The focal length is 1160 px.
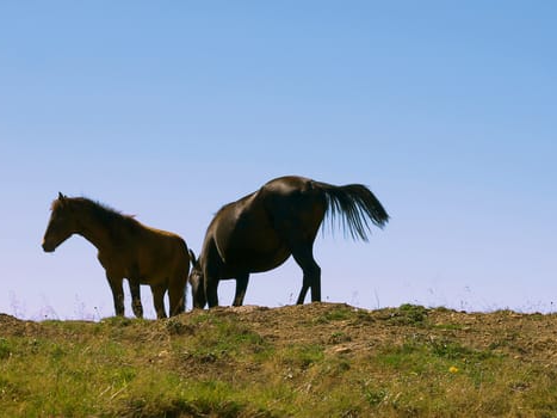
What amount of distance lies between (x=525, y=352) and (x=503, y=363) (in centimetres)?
67

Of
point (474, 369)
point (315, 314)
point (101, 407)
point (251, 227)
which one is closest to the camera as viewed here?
point (101, 407)

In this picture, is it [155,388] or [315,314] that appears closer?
[155,388]

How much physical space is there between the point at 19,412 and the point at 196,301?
35.6 feet

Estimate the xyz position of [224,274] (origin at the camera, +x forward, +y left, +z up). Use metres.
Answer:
(20.26, 0.93, -1.13)

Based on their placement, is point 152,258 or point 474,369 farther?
point 152,258

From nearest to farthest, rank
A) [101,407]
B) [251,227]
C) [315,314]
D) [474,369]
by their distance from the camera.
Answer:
1. [101,407]
2. [474,369]
3. [315,314]
4. [251,227]

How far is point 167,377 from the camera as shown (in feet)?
36.3

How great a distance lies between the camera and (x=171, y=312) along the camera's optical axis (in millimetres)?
20817

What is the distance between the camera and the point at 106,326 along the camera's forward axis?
14436mm

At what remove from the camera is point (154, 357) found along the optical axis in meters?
12.5

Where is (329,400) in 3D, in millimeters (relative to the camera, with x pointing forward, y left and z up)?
(10826, -478, -1787)

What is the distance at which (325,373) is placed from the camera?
11.8 m

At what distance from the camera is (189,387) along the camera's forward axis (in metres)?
10.9

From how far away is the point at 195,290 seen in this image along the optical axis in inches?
816

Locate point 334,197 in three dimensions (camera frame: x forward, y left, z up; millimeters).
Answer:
(18292, -884, 178)

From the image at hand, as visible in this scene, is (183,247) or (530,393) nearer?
(530,393)

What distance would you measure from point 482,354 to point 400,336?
4.13 feet

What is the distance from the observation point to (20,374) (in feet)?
35.2

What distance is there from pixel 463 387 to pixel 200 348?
328 centimetres

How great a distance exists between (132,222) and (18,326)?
6.16 metres

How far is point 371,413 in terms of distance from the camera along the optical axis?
1059cm

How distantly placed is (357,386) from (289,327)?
2.98 meters
